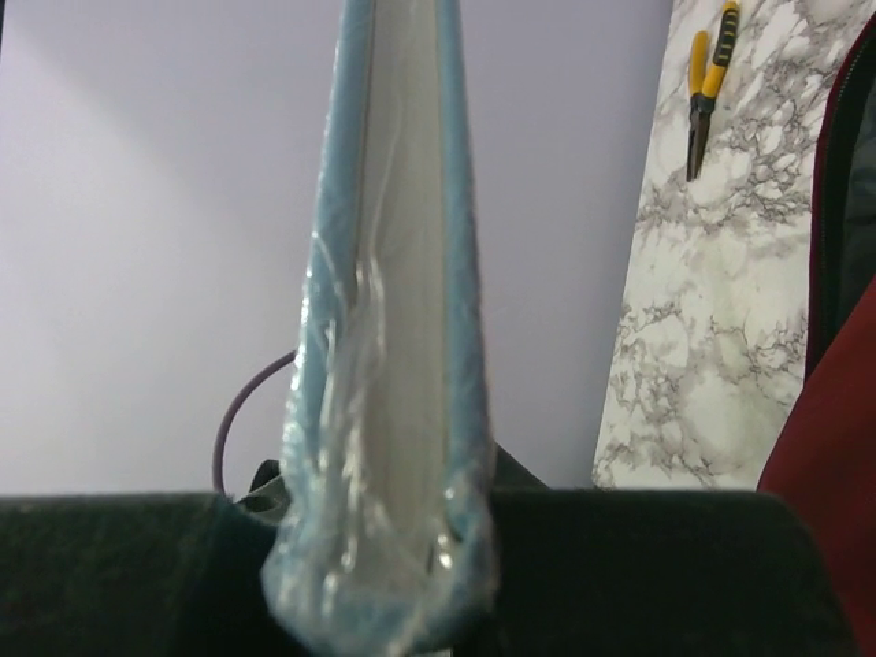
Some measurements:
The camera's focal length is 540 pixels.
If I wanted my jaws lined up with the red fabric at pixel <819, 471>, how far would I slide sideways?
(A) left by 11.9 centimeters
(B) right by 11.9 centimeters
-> (B) right by 11.9 centimeters
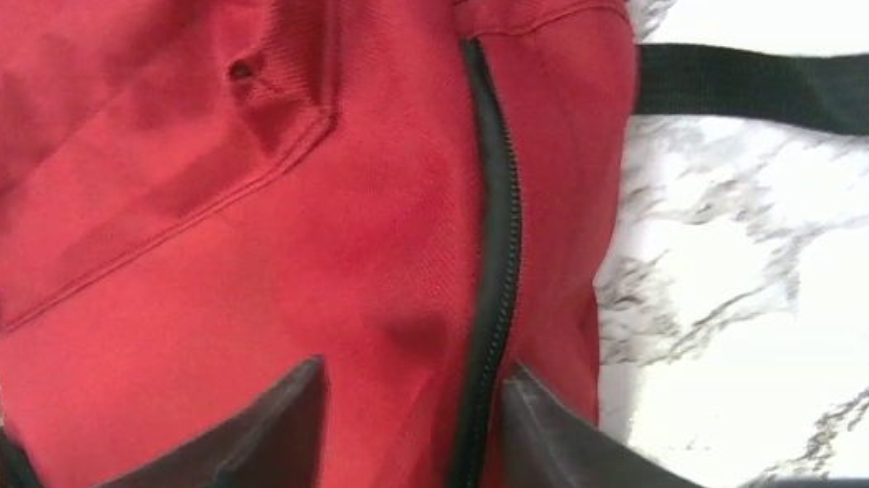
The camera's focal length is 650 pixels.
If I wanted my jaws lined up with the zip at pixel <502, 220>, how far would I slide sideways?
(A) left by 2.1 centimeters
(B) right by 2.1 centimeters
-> (B) right by 2.1 centimeters
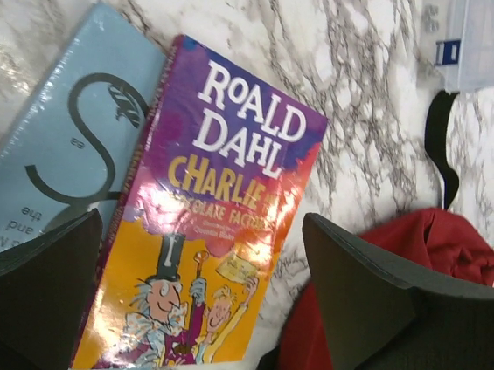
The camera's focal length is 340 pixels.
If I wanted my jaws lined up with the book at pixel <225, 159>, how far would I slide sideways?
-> Right by 1.2 centimeters.
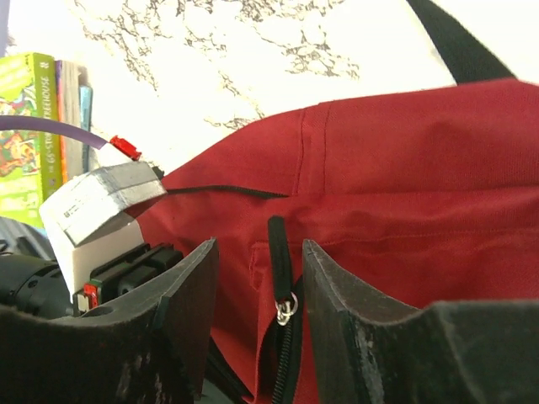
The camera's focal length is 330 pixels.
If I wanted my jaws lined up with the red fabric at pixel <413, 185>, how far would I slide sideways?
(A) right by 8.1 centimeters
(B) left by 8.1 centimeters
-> (A) right by 8.1 centimeters
